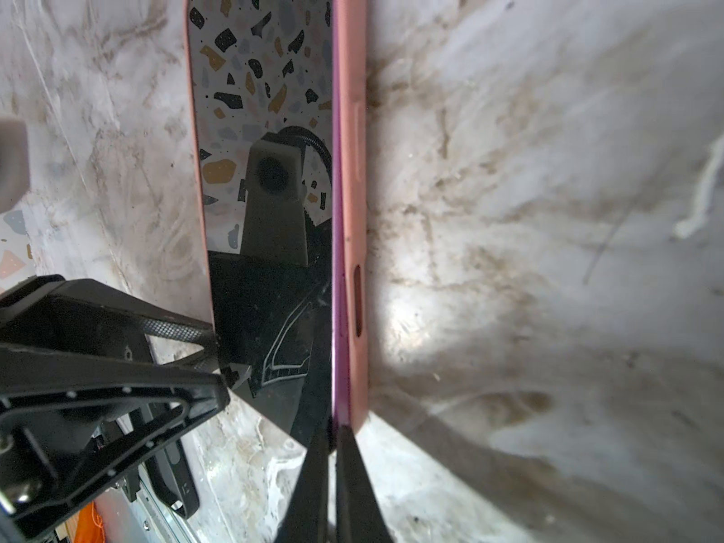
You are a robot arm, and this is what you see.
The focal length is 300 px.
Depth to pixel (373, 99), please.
Somewhere near 8.2 centimeters.
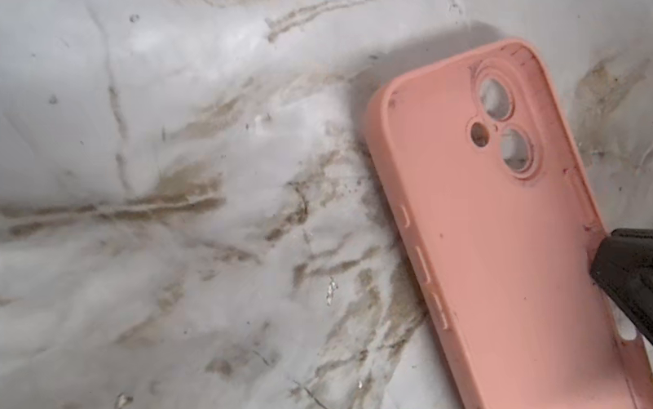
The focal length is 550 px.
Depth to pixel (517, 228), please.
Somewhere near 19.5 centimeters.
